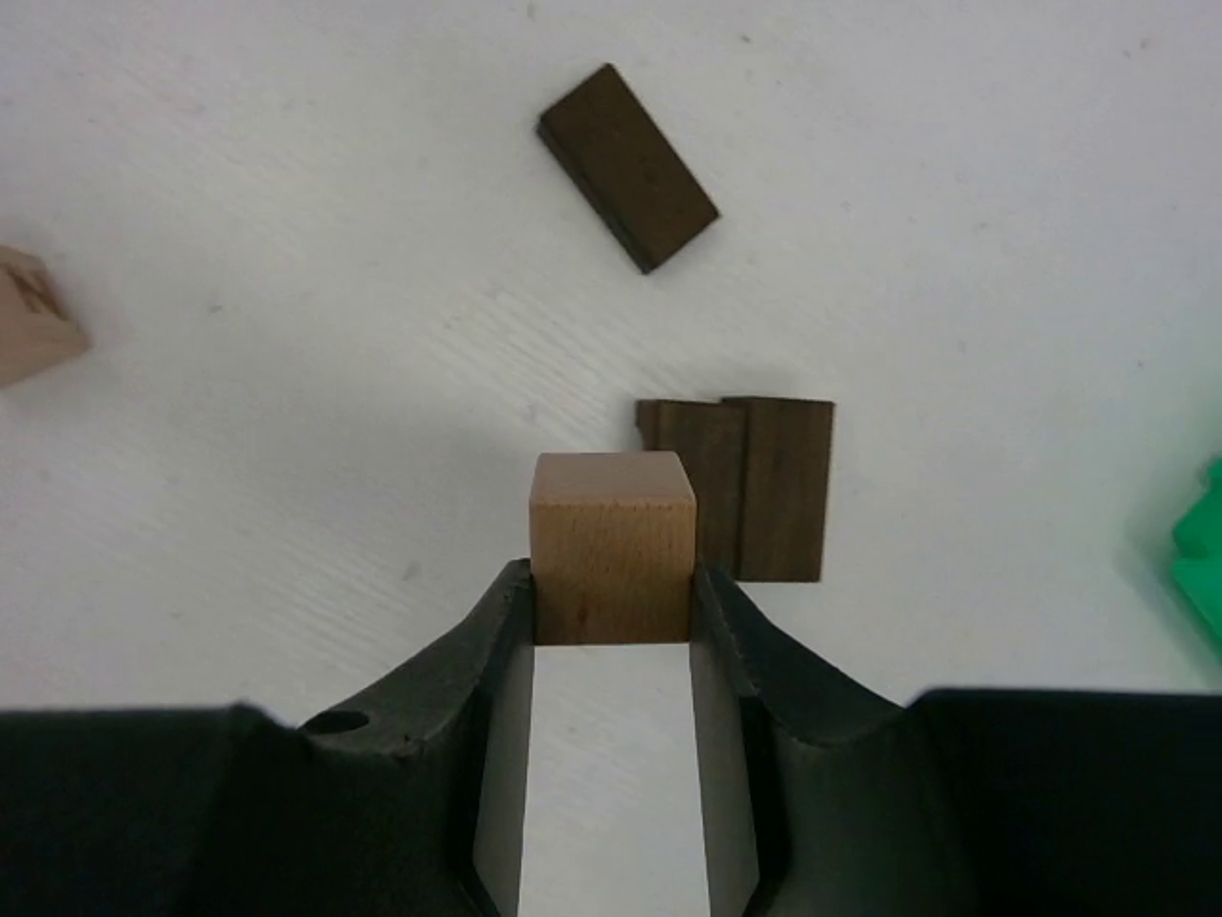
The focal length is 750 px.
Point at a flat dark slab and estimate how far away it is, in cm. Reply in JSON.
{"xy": [627, 167], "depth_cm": 23.4}
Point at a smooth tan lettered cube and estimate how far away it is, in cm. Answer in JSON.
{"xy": [611, 545], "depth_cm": 13.2}
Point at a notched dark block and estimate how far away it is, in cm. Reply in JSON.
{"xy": [753, 488], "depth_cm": 23.5}
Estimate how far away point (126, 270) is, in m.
0.23
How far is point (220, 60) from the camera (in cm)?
22.7
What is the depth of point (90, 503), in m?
0.23
